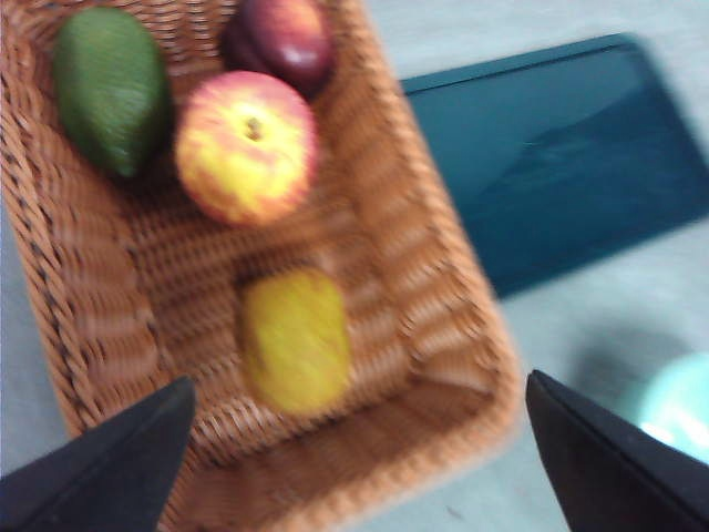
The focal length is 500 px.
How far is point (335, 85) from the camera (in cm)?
30.0
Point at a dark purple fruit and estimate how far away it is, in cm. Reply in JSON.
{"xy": [284, 40], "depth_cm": 25.8}
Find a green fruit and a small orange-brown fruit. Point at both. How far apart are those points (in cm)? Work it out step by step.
Green fruit: at (110, 90), depth ≈ 23.9 cm
Small orange-brown fruit: at (295, 338), depth ≈ 23.2 cm
Offset in the image plane ≈ 14.6 cm
Depth offset = 23.9 − 23.2 = 0.7 cm
Straight-line distance = √(offset in the image plane² + depth offset²) = √(14.6² + 0.7²) = 14.6 cm
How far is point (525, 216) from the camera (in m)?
0.344
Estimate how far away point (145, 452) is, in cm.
9.9
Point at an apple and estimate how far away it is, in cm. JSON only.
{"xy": [247, 146], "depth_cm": 23.0}
